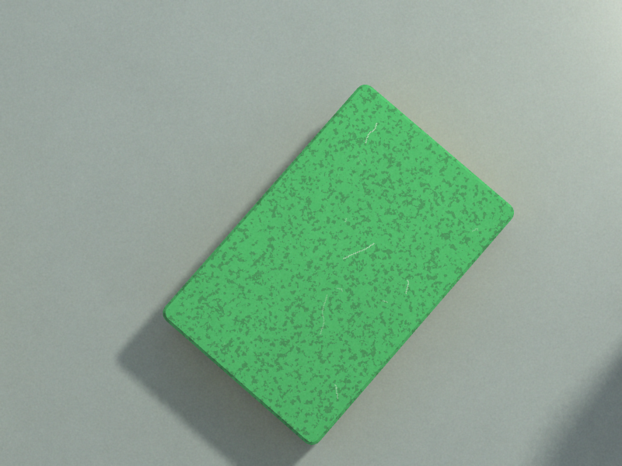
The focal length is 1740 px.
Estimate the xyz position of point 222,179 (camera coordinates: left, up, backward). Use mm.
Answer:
(33, 20, -645)

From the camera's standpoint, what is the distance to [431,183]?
2.015 feet

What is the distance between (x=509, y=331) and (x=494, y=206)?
5.3 centimetres

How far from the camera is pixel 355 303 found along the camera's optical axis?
0.610m

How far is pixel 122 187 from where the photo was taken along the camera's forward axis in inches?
25.38

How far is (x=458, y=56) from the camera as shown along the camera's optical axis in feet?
2.132

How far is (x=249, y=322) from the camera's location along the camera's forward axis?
0.609 meters

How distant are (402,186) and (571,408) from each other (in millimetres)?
104

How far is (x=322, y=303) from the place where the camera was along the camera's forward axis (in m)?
0.610

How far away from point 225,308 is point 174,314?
0.058 feet

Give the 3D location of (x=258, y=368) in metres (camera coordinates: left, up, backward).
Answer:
(0.018, -0.047, -0.607)

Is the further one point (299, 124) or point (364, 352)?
point (299, 124)

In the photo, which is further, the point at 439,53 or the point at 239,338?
the point at 439,53

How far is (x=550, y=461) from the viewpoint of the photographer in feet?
2.077

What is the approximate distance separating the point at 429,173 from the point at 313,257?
5.0 centimetres

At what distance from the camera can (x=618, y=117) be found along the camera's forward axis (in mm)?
647
